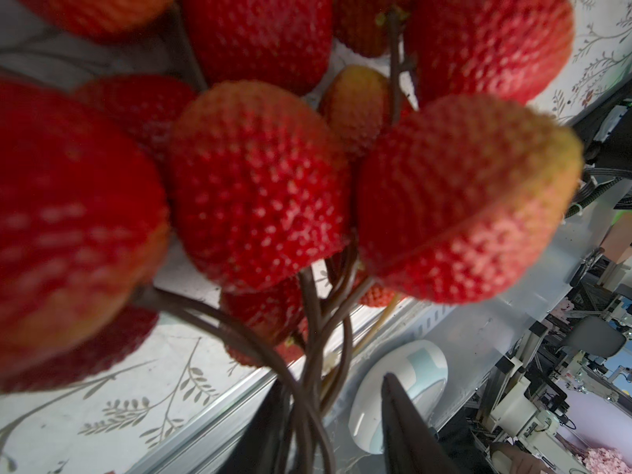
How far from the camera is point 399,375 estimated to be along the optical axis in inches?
8.31

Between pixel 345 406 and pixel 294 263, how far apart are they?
23.9cm

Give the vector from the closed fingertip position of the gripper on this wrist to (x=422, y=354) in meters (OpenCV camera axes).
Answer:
(0.086, 0.044, 0.129)

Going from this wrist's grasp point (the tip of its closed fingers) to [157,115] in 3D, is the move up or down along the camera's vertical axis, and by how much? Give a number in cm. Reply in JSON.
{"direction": "up", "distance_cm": 7.5}

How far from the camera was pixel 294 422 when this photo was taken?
68mm

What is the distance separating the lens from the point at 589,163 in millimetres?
259

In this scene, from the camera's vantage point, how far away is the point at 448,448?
2.524 feet

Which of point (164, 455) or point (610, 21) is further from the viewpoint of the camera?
point (610, 21)

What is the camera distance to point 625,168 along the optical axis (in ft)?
0.793

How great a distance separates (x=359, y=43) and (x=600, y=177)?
0.433 metres

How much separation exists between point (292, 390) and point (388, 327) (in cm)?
17.3

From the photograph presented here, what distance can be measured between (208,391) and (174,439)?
0.033m

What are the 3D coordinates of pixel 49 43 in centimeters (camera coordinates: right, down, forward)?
(-6.4, -4.4, 6.9)

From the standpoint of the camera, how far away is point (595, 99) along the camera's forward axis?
230 mm

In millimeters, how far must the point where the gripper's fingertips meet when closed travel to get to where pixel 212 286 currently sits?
65

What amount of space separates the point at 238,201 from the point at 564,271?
68.8cm

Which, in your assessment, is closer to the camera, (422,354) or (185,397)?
(185,397)

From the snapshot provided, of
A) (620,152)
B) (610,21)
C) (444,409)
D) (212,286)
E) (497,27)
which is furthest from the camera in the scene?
(444,409)

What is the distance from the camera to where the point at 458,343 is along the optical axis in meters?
0.340

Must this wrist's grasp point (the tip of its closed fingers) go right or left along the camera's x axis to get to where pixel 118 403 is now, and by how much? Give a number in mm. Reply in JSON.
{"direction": "left", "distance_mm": 93}

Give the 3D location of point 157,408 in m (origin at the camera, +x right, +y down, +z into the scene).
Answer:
(-0.078, 0.079, 0.137)

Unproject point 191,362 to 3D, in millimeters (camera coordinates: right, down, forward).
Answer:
(-60, 58, 135)

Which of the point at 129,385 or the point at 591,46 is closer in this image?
the point at 129,385

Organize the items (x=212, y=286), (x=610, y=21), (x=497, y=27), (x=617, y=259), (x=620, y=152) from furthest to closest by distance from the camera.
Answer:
1. (x=617, y=259)
2. (x=620, y=152)
3. (x=610, y=21)
4. (x=212, y=286)
5. (x=497, y=27)

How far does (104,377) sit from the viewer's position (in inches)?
4.57

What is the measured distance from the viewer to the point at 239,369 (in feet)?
0.505

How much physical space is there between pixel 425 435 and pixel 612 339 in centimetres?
293.6
